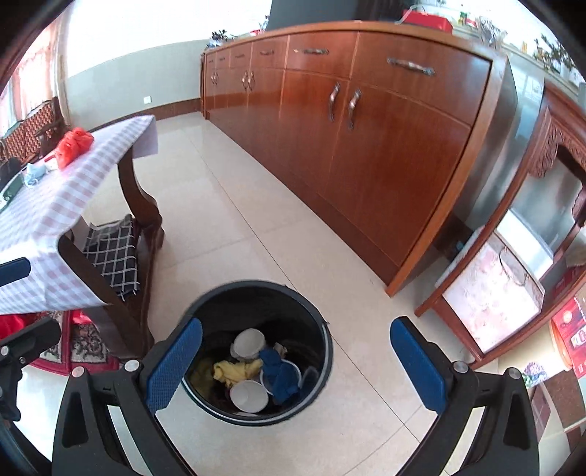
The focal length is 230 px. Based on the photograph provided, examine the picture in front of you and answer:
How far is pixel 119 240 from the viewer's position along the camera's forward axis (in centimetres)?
55.1

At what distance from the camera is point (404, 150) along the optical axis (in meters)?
0.48

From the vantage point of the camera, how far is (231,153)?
129.9 centimetres

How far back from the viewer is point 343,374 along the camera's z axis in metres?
0.51

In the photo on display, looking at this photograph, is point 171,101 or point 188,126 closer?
point 188,126

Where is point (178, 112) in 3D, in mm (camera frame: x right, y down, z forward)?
(-1409, -1692, 2058)

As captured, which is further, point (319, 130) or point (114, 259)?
point (319, 130)

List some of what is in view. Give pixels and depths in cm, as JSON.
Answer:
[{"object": "yellow wrapper", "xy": [234, 370], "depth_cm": 43.5}, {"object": "black trash bucket", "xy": [256, 352], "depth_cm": 43.4}, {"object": "crumpled blue cloth", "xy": [280, 374], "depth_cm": 39.9}]

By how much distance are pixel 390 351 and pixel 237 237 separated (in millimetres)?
635

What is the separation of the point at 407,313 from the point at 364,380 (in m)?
0.28

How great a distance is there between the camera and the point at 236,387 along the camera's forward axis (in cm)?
36.0

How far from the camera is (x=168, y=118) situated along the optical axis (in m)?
2.01

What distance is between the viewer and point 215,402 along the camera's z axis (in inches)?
11.40

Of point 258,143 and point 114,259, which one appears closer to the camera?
point 114,259

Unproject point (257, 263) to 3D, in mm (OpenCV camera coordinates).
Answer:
(-125, 34, 729)

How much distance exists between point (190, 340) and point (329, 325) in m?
0.56

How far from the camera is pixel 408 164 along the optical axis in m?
0.49

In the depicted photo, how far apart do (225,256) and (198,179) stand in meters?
0.58
